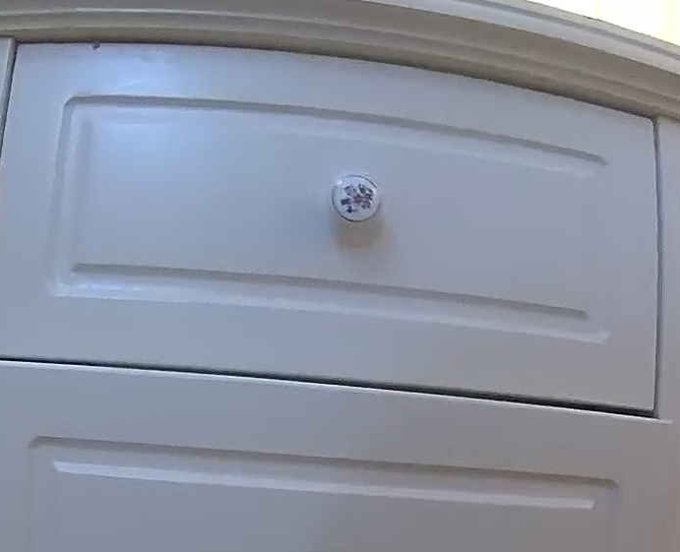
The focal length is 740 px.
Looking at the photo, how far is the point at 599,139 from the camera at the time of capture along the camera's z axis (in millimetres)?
442

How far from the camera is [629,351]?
42.3 cm

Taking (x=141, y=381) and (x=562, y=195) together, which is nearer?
(x=141, y=381)

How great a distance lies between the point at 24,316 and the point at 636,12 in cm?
105.6

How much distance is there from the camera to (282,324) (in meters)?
0.39

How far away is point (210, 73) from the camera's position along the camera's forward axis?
0.41 m

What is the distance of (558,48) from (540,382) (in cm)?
19.9

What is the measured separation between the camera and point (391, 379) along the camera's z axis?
0.39 m

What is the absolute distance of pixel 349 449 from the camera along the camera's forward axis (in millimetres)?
368

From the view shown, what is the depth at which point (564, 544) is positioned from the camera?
38.1 centimetres

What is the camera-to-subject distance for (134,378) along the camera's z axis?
0.35 meters

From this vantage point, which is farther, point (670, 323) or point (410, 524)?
point (670, 323)

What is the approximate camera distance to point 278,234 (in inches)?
15.67

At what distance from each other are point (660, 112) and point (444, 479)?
0.920ft

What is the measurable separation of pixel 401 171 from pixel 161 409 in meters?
0.19

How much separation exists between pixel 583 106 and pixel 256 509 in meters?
0.31

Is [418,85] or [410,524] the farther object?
[418,85]

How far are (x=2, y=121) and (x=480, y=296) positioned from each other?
28.7cm

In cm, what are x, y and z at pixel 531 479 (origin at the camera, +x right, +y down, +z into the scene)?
(10.7, 10.7, 38.3)

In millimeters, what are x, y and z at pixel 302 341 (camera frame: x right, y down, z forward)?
(-20, 35, 390)

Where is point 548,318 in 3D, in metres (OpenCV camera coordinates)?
(0.122, 0.021, 0.419)
